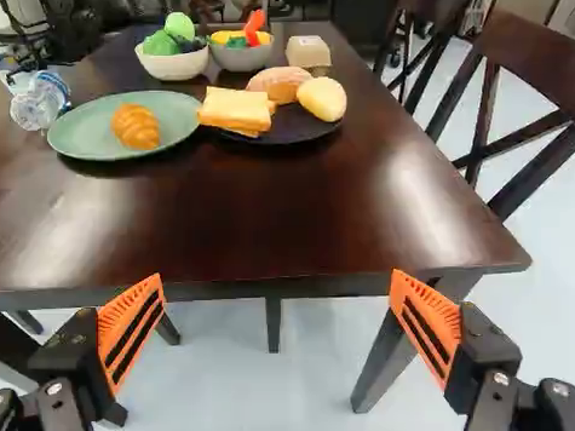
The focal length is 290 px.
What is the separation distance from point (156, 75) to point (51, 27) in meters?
3.130

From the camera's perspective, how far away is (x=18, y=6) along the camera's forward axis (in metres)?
2.329

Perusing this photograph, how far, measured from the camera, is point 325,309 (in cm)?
102.6

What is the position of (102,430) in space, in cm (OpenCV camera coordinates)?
(-49.6, 57.4, 73.7)

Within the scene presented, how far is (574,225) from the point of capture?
1.381 m

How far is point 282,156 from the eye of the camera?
1.477 feet

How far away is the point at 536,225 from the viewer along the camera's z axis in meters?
1.375

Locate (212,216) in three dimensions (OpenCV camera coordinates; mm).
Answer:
(-93, 1, 353)

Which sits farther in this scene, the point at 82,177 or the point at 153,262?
the point at 82,177

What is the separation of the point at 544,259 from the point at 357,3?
2750 millimetres

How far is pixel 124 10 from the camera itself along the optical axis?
2536 mm

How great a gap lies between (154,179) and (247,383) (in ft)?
2.312

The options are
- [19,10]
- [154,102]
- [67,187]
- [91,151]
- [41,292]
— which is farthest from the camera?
[19,10]

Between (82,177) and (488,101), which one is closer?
(82,177)

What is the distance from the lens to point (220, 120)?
455mm

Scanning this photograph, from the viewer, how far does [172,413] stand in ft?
2.550

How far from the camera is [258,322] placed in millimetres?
983

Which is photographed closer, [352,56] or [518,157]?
[352,56]

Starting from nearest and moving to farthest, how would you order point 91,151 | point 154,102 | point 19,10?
point 91,151 < point 154,102 < point 19,10

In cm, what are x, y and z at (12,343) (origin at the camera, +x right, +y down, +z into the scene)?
(-44.2, 20.5, 44.1)

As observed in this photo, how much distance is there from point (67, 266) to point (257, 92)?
0.401 meters

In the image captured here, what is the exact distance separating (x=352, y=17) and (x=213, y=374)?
3277mm

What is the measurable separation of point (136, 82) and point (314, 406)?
3.172ft
